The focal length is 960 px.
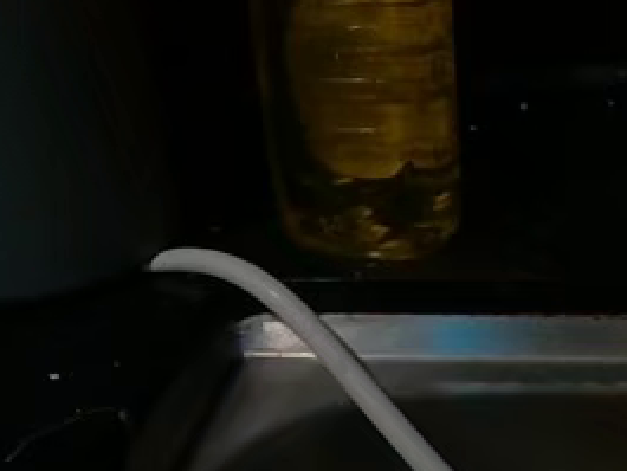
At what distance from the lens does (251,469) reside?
1.179 feet

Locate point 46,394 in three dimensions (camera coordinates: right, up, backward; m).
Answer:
(-0.098, -0.057, -0.350)

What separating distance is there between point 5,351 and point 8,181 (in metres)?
0.068

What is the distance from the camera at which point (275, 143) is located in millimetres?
427

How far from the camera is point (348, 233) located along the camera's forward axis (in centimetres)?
42.3

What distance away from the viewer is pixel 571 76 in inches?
17.27

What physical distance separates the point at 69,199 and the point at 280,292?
0.306 ft

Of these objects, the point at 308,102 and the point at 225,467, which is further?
the point at 308,102

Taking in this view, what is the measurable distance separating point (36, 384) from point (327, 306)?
0.405 ft

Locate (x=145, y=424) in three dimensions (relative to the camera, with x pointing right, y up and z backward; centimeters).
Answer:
(-6.0, -6.7, -34.0)

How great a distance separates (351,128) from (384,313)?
0.259 ft

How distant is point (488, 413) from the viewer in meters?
0.373

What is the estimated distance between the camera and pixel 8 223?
0.395 m

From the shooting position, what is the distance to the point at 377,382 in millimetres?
374

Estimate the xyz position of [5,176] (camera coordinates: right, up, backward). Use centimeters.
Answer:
(-12.2, 2.3, -38.7)

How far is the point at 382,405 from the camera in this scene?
1.199ft

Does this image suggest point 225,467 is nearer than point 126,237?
Yes

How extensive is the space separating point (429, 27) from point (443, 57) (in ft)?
0.045

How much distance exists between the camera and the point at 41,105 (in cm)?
37.9

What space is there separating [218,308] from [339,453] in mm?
81
